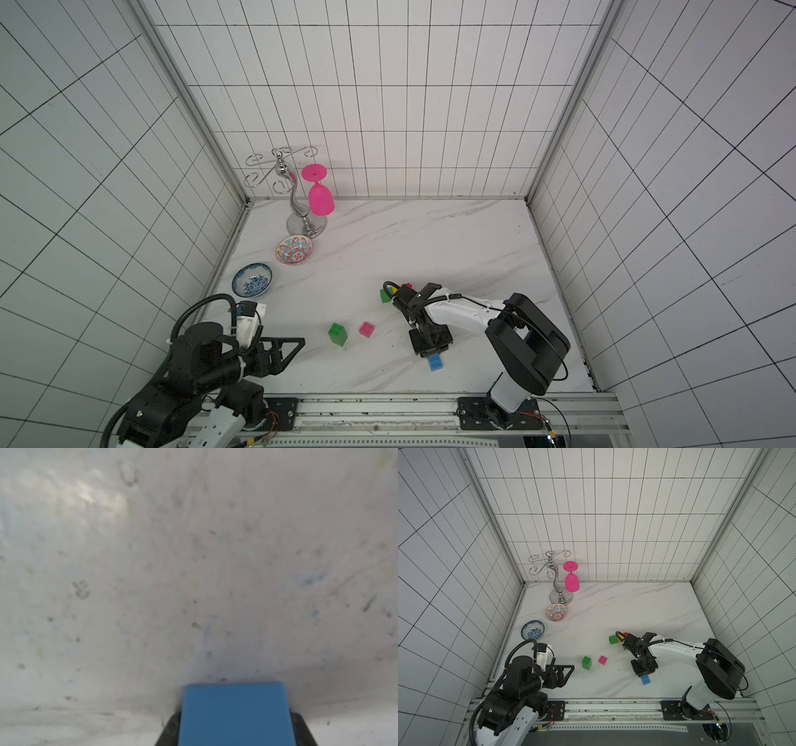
1. Please state the horizontal and vertical adjustment that aligns the gripper's axis with the blue brick located at x=235, y=725. Reply in plain English.
The offset is 0.001 m to the left and 0.019 m up.
